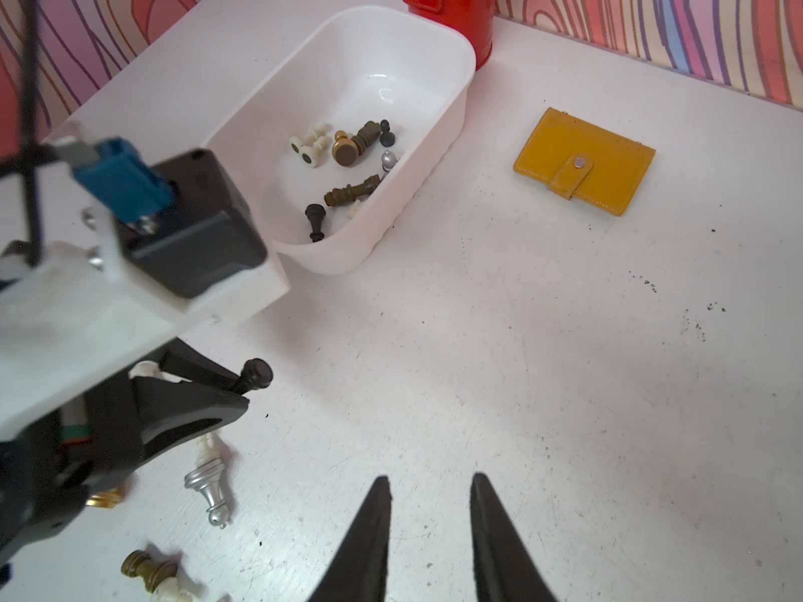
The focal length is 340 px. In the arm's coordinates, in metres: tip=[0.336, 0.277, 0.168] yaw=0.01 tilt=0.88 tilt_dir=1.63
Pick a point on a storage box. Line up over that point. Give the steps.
Storage box: pixel (458, 104)
Where the gripper would land: (449, 471)
Offset right in the image ≈ 0.013 m
Offset up in the image ≈ 0.275 m
Image right, in the arm's axes = (cos(yaw), sin(yaw)) = (cos(0.01), sin(0.01)) = (1.000, 0.010)
Image up, in the arm's axes = (-sin(yaw), cos(yaw)) = (-0.010, 1.000)
Move = offset right * image right + offset up * image up = 0.013 * (1.000, 0.010) + 0.275 * (-0.010, 1.000) = (0.010, 0.275) m
Target = tip + move = (0.336, 0.277) + (0.010, 0.275) = (0.346, 0.552) m
Distance to move = sqrt(0.010^2 + 0.275^2) = 0.275 m
Lined up to begin with (within 0.02 m)? 0.275 >= 0.02, so no
